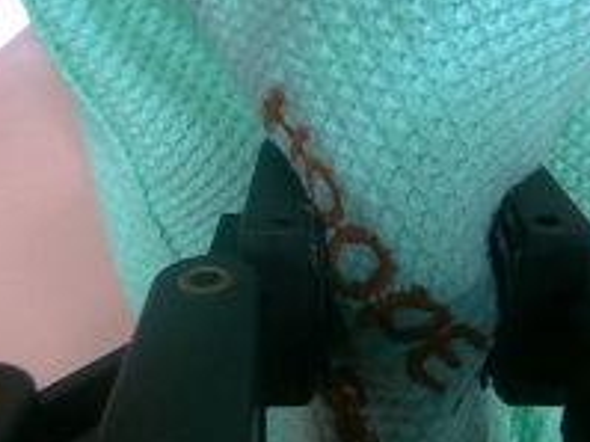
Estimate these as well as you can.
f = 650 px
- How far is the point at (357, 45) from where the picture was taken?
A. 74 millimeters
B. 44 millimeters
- A.
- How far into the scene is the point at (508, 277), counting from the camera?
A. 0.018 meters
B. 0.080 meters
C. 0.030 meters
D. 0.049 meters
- B.
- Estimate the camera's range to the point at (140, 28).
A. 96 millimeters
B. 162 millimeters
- A.
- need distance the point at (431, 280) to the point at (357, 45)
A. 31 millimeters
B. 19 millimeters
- A.
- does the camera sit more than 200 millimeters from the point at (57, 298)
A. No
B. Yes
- A.
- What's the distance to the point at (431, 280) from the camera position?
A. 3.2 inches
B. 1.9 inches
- A.
